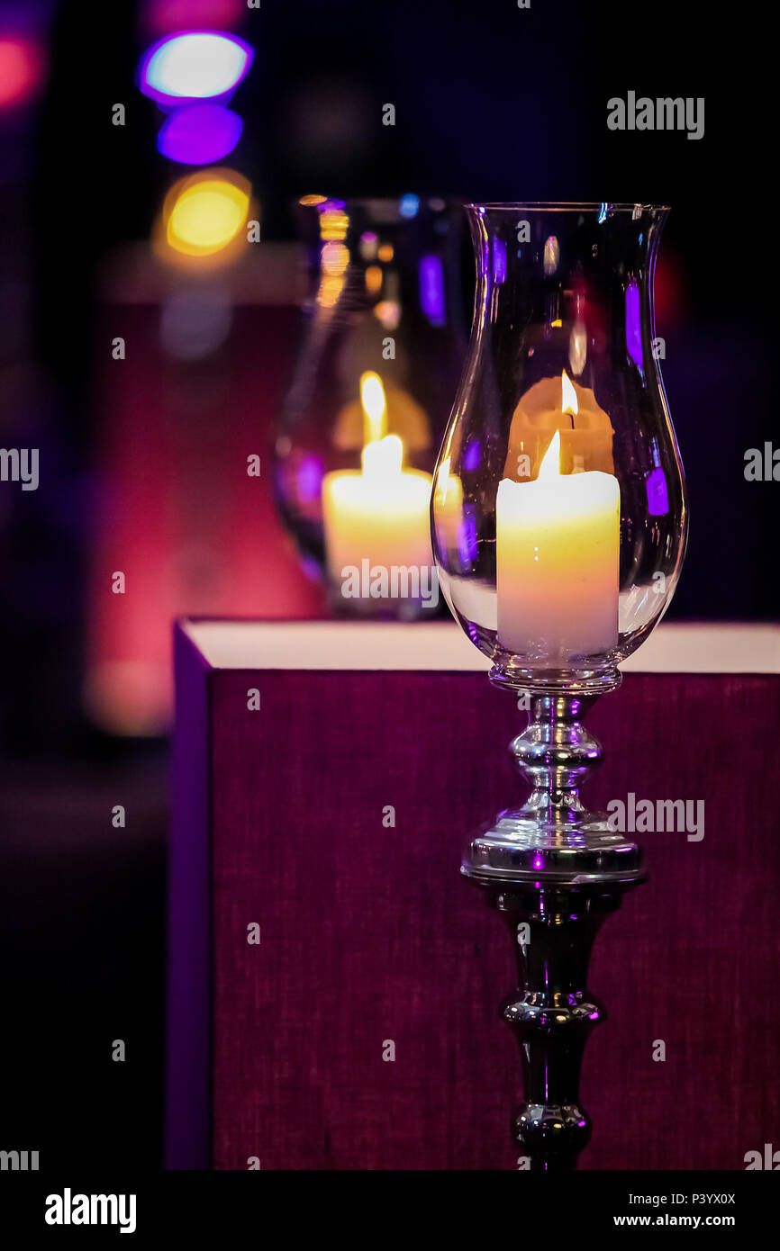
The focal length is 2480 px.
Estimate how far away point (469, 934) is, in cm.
176.4
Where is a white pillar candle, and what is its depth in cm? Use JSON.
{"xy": [558, 563], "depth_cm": 149.2}
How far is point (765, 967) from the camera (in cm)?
175.2
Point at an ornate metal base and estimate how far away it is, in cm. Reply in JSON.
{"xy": [551, 917], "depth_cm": 147.3}
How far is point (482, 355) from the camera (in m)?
1.542
